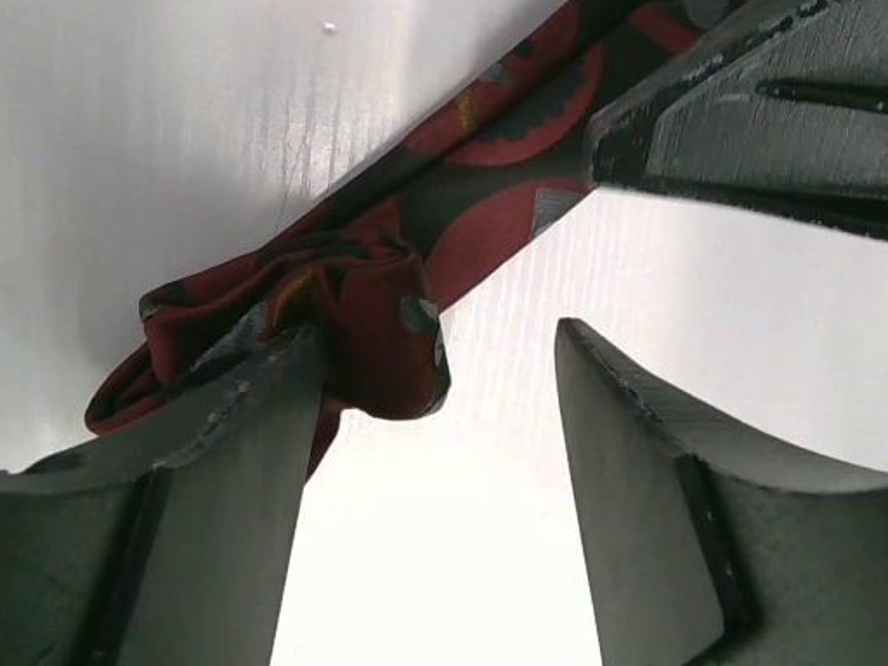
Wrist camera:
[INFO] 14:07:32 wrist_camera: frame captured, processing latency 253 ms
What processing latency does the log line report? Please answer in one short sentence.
The reported processing latency is 253 ms.
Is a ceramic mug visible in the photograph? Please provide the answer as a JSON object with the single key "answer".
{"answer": "no"}
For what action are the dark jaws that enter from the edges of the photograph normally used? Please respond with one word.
Gripping
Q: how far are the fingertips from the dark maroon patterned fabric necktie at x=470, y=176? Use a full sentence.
The dark maroon patterned fabric necktie at x=470, y=176 is located 4.6 centimetres from the end effector's fingertips.
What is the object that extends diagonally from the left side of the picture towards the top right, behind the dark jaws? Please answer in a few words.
A folded, patterned fabric necktie
